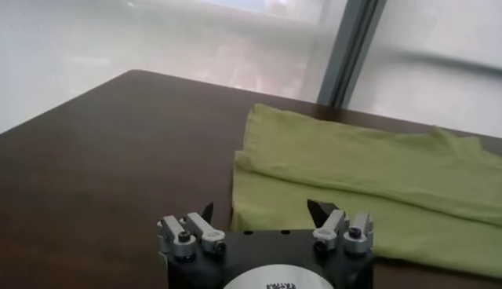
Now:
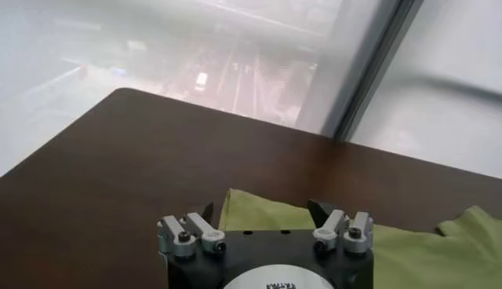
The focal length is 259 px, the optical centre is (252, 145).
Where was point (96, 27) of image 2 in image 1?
[108, 24]
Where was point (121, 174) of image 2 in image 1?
[135, 118]
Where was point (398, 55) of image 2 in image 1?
[379, 32]
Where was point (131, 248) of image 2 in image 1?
[146, 159]
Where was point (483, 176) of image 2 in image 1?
[467, 132]
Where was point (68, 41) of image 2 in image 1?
[83, 39]
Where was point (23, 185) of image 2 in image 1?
[56, 121]
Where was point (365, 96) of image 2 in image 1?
[352, 72]
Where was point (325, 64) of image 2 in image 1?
[313, 44]
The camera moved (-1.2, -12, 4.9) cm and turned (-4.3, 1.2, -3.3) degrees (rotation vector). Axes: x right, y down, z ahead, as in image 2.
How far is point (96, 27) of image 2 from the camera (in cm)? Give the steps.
Match in image 1: (108, 24)
Lens distortion: small
With the camera's turn undone = (108, 24) rotated by (4.3, -1.2, 3.3) degrees = (103, -11)
Parallax in y = -11 - 27 = -38 px
Pixels from centre = -11 - 145 = -156 px
Depth = (focal length · move down - pixels from centre · move ahead) / parallax = (259 · (-12) - (-156) · 4.9) / (-38) = (-3108 - (-764.4)) / (-38) = -2343.6 / (-38) = 61.7 cm
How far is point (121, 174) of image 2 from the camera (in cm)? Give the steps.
Match in image 1: (135, 118)
Lens distortion: small
With the camera's turn undone = (135, 118) rotated by (4.3, -1.2, 3.3) degrees = (129, 91)
Parallax in y = 91 - 174 = -83 px
Pixels from centre = 91 - 145 = -54 px
Depth = (focal length · move down - pixels from centre · move ahead) / parallax = (259 · (-12) - (-54) · 4.9) / (-83) = (-3108 - (-264.6)) / (-83) = -2843.4 / (-83) = 34.3 cm
